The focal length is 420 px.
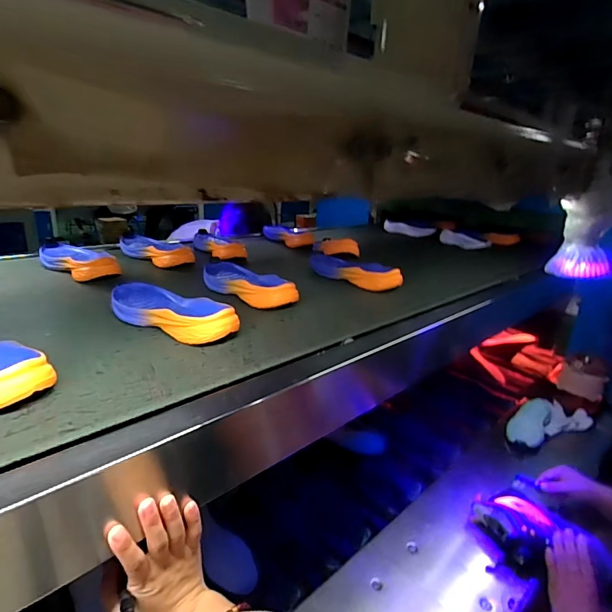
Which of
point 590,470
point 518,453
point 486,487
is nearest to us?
point 486,487

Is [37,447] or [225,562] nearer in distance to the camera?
[37,447]

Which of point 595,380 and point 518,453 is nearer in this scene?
point 518,453

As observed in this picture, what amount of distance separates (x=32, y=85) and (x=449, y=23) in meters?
1.17

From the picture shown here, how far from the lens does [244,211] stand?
57.64 inches

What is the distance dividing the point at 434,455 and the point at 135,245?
1.01 metres

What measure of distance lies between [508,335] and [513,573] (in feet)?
4.07

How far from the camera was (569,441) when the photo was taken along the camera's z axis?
1229 millimetres

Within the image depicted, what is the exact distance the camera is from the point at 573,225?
692 mm

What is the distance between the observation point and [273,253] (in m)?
1.29

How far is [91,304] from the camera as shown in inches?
27.10

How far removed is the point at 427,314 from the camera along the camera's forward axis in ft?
2.35

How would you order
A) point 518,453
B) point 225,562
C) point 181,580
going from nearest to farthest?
point 181,580 < point 225,562 < point 518,453

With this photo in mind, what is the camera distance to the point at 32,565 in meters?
0.65

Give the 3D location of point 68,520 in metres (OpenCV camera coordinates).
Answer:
(-0.386, 0.348, 0.679)

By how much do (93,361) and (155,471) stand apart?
0.17 metres

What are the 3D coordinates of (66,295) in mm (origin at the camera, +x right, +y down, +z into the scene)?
(-415, -18, 723)

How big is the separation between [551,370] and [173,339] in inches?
64.54

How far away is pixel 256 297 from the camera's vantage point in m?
0.72

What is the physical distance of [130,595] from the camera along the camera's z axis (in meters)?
0.38

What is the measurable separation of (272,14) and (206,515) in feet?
3.41

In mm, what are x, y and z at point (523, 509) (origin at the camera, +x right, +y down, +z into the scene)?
(423, 394, 812)

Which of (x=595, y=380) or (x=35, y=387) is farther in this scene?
(x=595, y=380)
